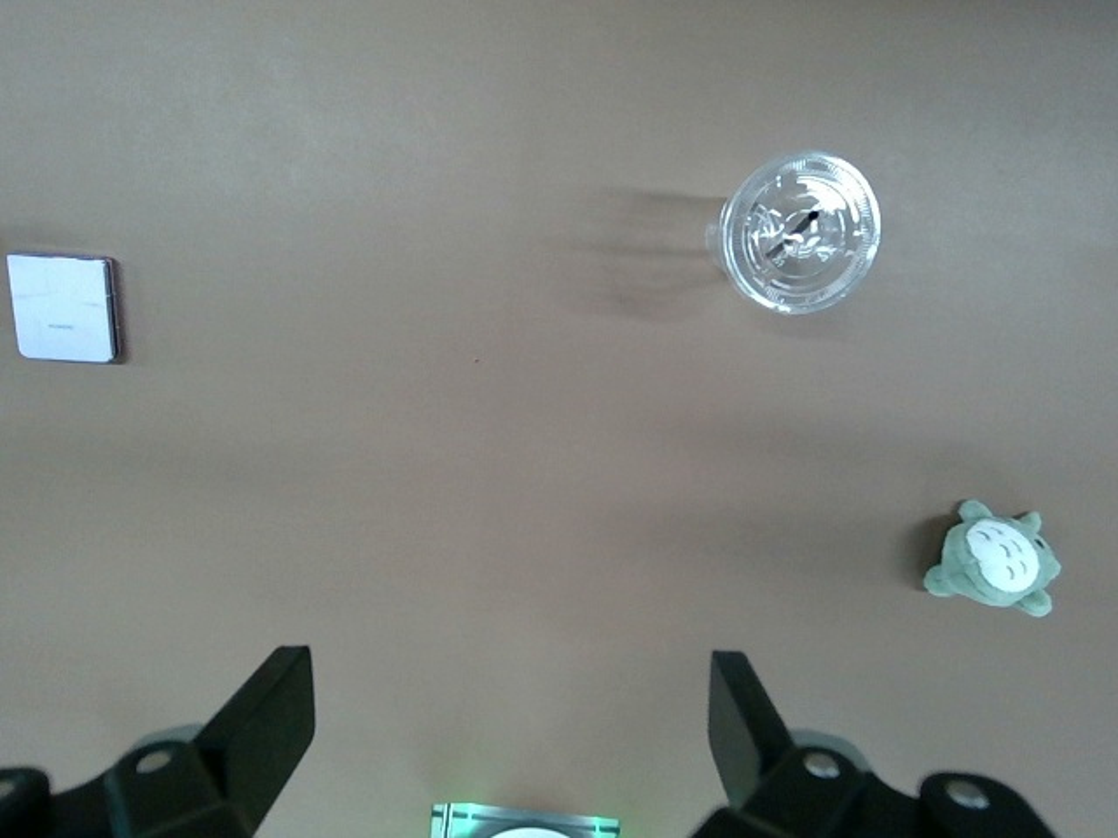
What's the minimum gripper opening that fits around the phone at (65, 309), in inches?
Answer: 3.2 inches
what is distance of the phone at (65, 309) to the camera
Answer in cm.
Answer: 54.7 centimeters
